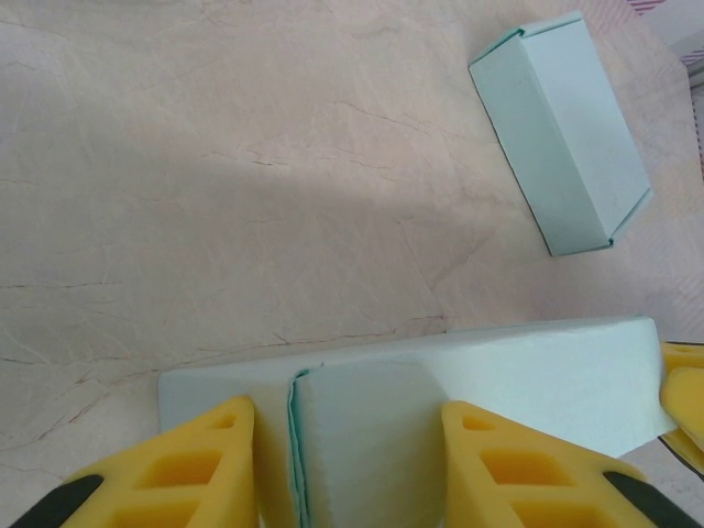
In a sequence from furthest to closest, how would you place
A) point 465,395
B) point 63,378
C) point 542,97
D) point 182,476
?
point 542,97 → point 63,378 → point 465,395 → point 182,476

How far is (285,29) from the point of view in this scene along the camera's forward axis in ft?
0.699

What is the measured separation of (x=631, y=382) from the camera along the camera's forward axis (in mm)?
144

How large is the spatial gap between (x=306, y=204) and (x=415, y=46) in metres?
0.141

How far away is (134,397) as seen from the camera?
0.488ft

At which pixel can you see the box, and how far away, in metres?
(517, 369), 0.109 metres

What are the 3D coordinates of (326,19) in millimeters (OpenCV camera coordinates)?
(-10, -132, 229)

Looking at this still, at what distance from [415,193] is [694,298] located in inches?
16.37

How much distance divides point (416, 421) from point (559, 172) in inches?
9.99

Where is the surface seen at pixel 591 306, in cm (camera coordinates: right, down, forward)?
(19.3, 3.2, 33.8)

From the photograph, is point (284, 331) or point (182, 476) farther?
point (284, 331)

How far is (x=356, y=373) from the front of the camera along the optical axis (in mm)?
81

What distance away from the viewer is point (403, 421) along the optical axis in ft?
0.275

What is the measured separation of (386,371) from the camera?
85 mm

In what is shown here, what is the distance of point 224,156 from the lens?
183 mm

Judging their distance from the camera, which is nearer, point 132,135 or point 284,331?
point 132,135

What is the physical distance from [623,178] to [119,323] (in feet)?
1.099

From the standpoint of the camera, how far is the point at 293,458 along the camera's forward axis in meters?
0.074
